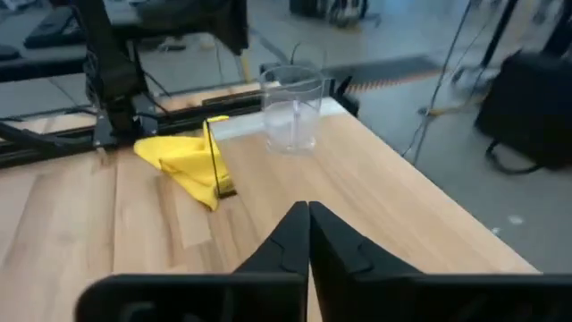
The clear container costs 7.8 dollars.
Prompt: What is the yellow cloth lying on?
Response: The yellow cloth is lying on the wooden tabletop.

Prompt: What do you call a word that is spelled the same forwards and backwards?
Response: A palindrome

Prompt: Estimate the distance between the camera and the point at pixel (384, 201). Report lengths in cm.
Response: Approximately 28.9 centimeters.

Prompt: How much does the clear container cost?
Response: The clear container costs 7.8 dollars.

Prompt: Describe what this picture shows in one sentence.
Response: A wooden table holds a yellow cloth and a clear plastic container, with black equipment along its far edge and a blurry room behind it.

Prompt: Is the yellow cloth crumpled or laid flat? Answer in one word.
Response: Crumpled

